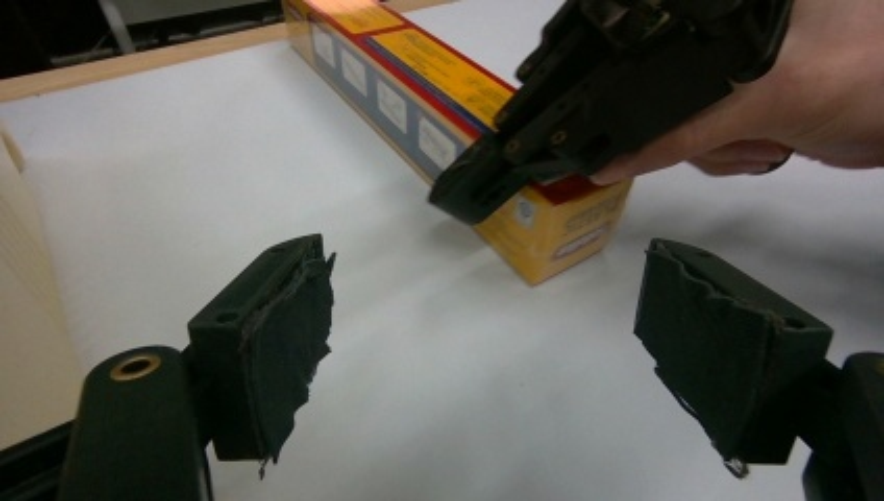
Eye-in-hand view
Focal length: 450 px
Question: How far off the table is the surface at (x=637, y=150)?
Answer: roughly 8.5 cm

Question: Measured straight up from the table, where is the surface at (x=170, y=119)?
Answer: roughly 0.0 cm

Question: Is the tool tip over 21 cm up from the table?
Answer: no

